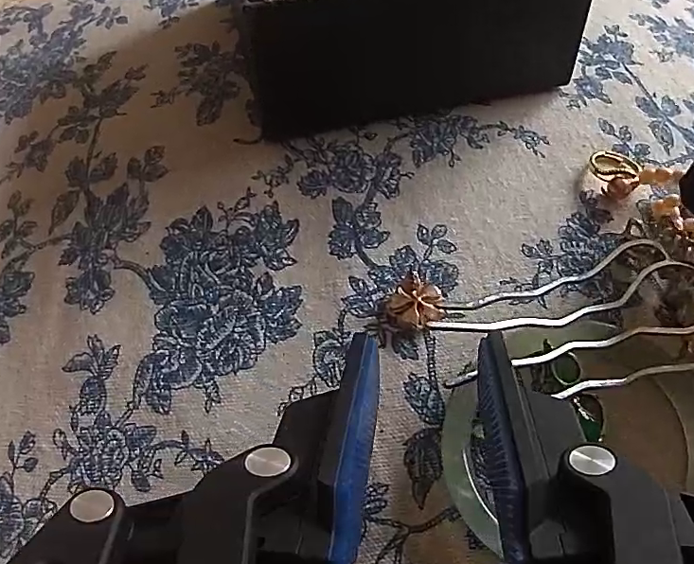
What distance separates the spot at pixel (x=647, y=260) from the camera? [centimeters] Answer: ~16.7 centimeters.
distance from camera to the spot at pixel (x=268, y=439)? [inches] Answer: ~5.7 inches.
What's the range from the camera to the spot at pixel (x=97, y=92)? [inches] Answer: ~9.1 inches.
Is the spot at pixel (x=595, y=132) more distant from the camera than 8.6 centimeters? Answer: Yes.
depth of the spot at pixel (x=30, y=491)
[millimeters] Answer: ~135 millimeters.
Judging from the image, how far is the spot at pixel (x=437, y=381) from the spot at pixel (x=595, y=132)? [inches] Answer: ~4.8 inches.
